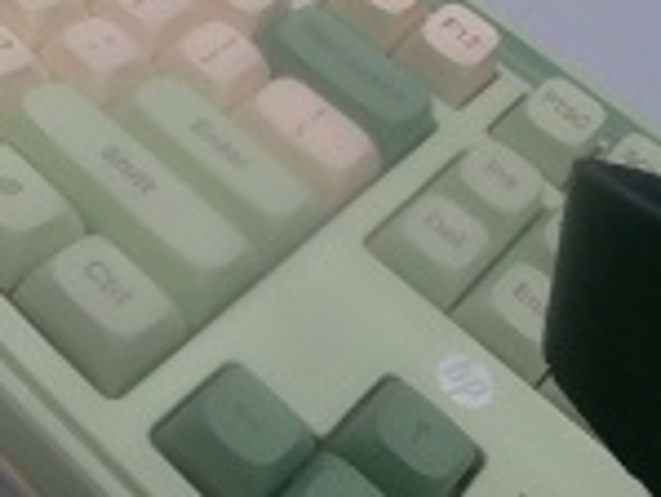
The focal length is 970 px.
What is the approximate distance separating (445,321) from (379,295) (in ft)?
0.041

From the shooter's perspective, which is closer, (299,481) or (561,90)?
(299,481)

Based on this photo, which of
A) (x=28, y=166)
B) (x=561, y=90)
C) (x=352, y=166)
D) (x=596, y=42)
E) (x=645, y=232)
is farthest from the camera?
(x=596, y=42)

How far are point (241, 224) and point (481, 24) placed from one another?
0.258ft

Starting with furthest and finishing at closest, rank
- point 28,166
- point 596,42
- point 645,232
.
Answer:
point 596,42
point 28,166
point 645,232

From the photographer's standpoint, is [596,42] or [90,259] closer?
[90,259]

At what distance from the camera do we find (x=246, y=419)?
0.463 feet

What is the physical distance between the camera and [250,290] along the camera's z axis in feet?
0.531

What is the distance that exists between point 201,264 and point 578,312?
2.73 inches

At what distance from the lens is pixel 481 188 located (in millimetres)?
186

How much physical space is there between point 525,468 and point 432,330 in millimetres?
26

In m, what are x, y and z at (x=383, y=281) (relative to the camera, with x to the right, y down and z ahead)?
(0.009, 0.006, 0.174)

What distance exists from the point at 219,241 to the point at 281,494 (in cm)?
4.2

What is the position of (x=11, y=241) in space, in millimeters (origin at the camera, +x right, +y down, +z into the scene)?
(-49, -1, 144)

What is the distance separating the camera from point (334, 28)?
0.199 meters

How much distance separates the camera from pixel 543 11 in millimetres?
311

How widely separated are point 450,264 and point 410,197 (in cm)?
1.9

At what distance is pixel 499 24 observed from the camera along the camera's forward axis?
0.762 ft

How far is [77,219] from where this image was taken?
15.3cm

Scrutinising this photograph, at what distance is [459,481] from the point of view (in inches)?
6.12

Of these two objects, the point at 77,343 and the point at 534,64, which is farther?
the point at 534,64

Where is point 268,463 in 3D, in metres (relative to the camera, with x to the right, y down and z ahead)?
(-0.009, 0.030, 0.137)

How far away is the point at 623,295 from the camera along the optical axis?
0.310 feet
